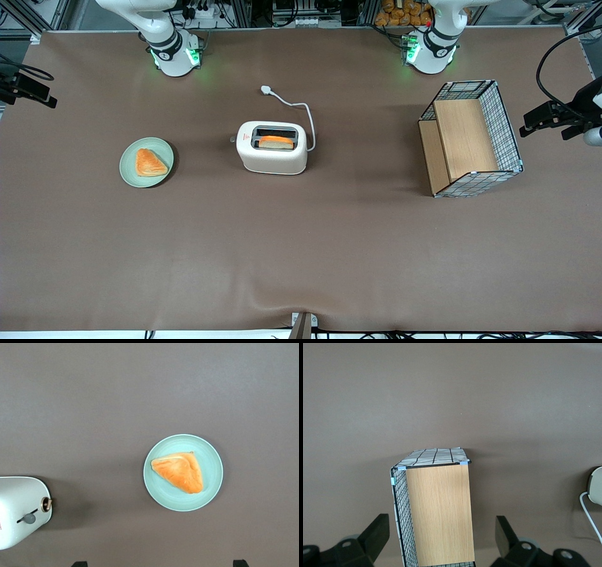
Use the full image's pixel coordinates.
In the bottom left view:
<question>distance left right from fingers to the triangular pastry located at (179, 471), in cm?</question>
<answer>1.0 cm to the right</answer>
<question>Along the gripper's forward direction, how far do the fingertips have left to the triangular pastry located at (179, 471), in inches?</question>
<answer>17.4 in</answer>
